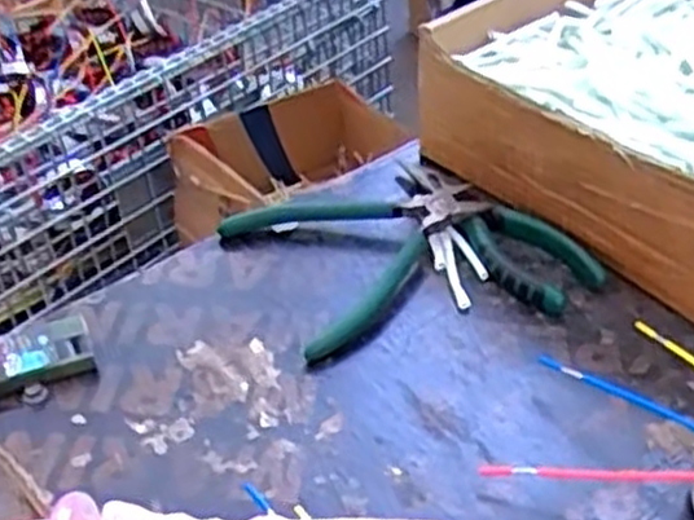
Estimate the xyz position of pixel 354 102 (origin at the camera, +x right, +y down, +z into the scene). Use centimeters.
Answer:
(1.1, -20.6, 125.6)

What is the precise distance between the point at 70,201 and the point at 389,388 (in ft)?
2.44

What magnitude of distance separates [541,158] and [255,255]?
17.2cm

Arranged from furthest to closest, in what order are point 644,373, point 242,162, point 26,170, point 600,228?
point 242,162 > point 26,170 > point 600,228 > point 644,373

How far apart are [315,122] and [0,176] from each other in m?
0.40

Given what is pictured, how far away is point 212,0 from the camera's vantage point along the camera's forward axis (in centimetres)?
162.9

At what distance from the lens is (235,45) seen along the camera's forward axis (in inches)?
47.97

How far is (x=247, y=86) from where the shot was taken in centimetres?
129.2

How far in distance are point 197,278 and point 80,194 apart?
639mm

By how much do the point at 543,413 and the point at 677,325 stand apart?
10.0cm

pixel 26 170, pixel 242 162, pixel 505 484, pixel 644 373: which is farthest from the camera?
pixel 242 162

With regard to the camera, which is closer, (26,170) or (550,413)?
(550,413)

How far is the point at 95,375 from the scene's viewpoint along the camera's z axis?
1.583 feet

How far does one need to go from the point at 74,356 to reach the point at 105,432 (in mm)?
48

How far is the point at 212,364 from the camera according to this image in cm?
48.2

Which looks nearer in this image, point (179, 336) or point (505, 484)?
point (505, 484)

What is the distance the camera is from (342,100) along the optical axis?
4.139ft

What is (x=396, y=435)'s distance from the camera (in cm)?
44.6

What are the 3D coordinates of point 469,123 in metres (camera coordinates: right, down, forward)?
(0.074, -0.082, 0.569)

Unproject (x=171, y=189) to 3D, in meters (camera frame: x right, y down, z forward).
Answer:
(-0.208, -0.084, 1.158)

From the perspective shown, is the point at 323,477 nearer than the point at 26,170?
Yes

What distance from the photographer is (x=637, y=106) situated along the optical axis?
1.691ft

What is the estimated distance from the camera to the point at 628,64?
0.55 m
